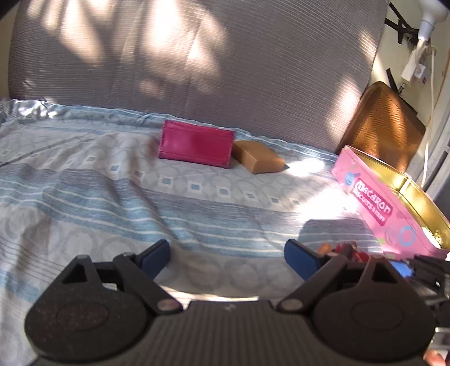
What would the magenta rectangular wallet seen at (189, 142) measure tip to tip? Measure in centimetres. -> about 9.6 centimetres
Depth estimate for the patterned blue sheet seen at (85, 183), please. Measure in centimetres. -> about 17.5 centimetres
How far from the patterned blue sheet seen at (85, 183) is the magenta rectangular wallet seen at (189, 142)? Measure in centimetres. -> about 14.4 centimetres
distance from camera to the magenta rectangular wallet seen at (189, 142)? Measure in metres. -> about 0.268 metres
